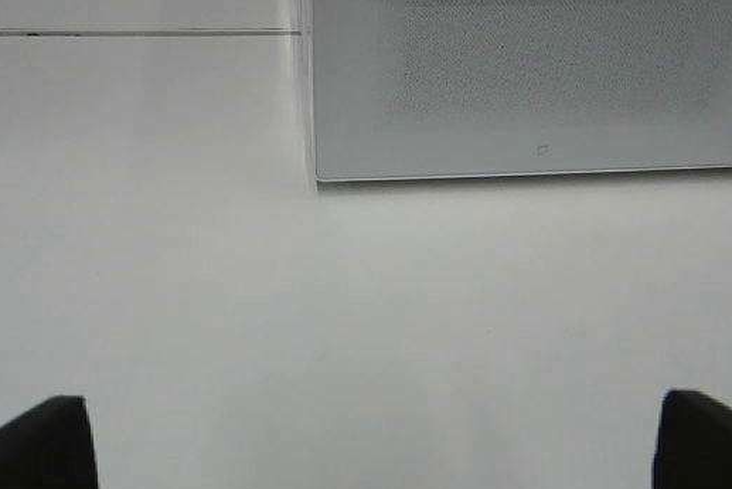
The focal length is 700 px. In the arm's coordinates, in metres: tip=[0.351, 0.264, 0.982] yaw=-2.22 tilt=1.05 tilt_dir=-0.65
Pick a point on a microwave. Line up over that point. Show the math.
Microwave: at (565, 67)
Spot straight below the gripper: below the image
Error right in the image ≈ 0.132 m
Error up in the image ≈ 0.352 m
Image right, in the arm's axes = (cos(yaw), sin(yaw)) = (cos(-2.22), sin(-2.22)) = (-0.605, -0.797)
Image up, in the arm's axes = (-sin(yaw), cos(yaw)) = (0.797, -0.605)
Move = error right × image right + error up × image up = 0.132 × (-0.605, -0.797) + 0.352 × (0.797, -0.605) = (0.201, -0.318) m
Target = tip + move = (0.351, 0.264) + (0.201, -0.318) = (0.552, -0.054) m
Distance to move = √(0.201² + (-0.318)²) = 0.376 m
Lined up before moving (within 0.02 m)? 0.376 ≥ 0.02, so no
